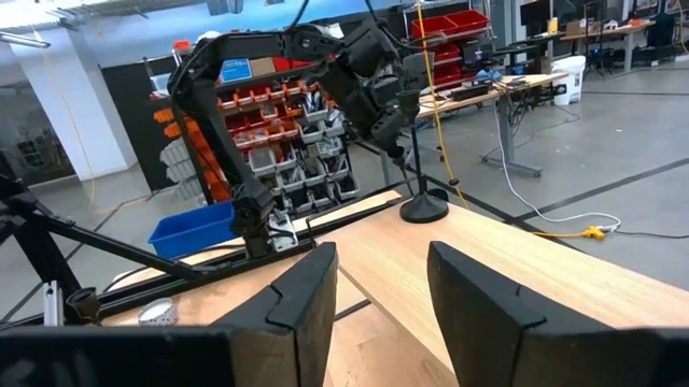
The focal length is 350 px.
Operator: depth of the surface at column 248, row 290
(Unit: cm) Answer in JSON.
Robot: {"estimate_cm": 67.0}
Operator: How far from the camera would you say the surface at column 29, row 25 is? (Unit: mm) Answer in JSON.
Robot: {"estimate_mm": 4583}
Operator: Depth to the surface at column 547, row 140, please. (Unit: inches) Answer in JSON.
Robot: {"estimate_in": 144.8}
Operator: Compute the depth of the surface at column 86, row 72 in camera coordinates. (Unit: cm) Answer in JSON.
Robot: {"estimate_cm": 489.1}
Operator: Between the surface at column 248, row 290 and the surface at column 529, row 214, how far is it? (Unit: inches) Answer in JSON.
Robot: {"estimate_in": 88.8}
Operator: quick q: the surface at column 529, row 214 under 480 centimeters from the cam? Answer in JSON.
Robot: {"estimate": true}
